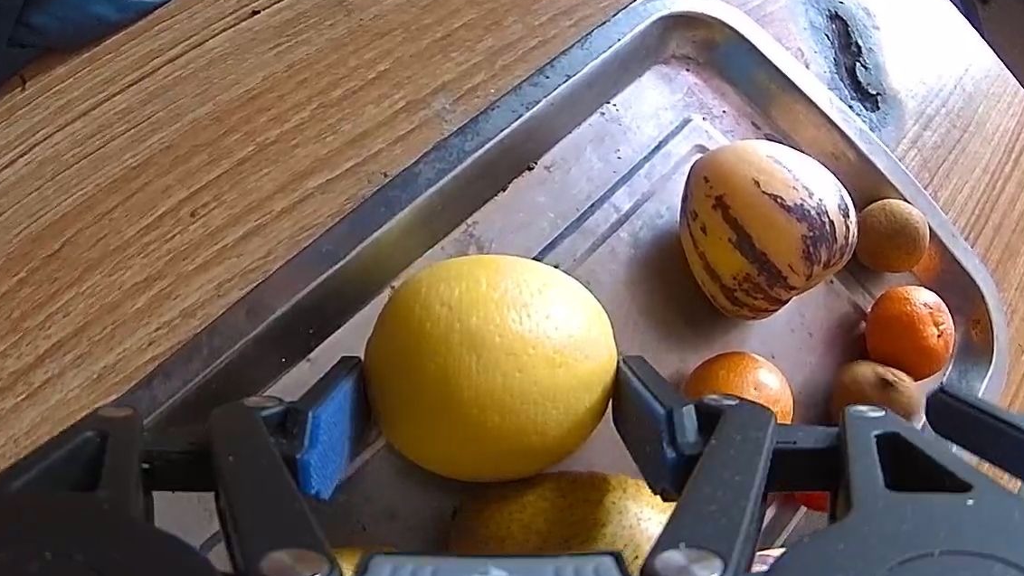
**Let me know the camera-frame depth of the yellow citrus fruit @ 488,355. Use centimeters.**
12.9 cm

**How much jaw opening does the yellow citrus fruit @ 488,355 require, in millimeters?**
53 mm

